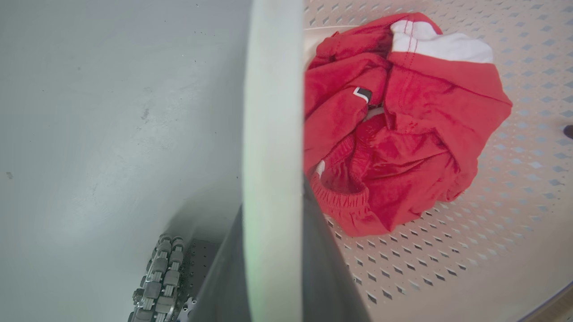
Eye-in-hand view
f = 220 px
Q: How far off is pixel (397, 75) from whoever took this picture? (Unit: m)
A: Pixel (397, 75) sits about 0.203 meters away.
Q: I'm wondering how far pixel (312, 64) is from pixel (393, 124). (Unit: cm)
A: Somewhere around 10.3 centimeters.
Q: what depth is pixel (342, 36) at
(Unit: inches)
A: Estimated at 8.9 inches.
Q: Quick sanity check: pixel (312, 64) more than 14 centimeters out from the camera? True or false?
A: true
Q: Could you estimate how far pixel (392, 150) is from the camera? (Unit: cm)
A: Roughly 21.5 centimeters.
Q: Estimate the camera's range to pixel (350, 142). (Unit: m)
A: About 0.229 meters from the camera.
